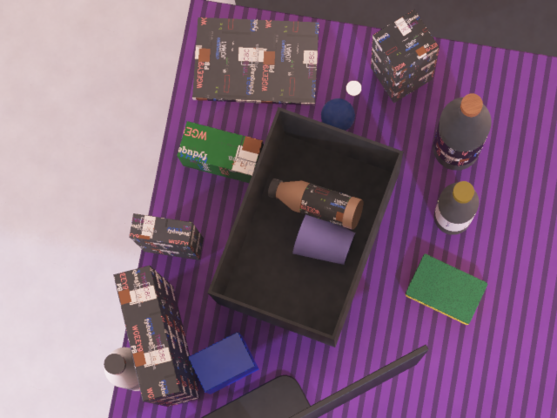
camera-nearest of the bottle near (x=461, y=132) and the spot at (x=23, y=273) ... the bottle near (x=461, y=132)
depth to the ball near (x=338, y=113) ... 2.30 m
lens-to-box near (x=404, y=56) distance ... 2.17 m
the spot at (x=301, y=74) depth (from camera) ... 2.36 m
the spot at (x=387, y=94) depth (from camera) ... 2.36 m
range the ball near (x=338, y=113) to the bottle near (x=461, y=132) ... 0.25 m
the spot at (x=248, y=261) depth value ... 2.32 m
dist the spot at (x=23, y=273) to the spot at (x=248, y=355) ... 0.94 m
